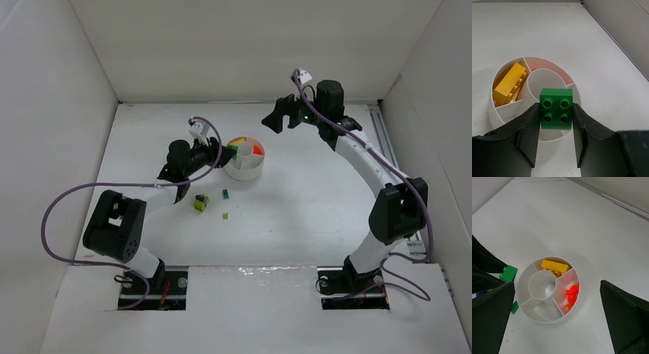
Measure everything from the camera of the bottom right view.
Q1. How far to the side of the end effector does the yellow brick at x=554, y=266 lie in millimeters? A rough figure will do. Number only. Use signs: + is right.
A1. -13

Q2. how much further does the gripper need to advance to be level with the yellow brick at x=554, y=266
Report lengths in millimeters. A rough figure will do. Number only.
A2. 136

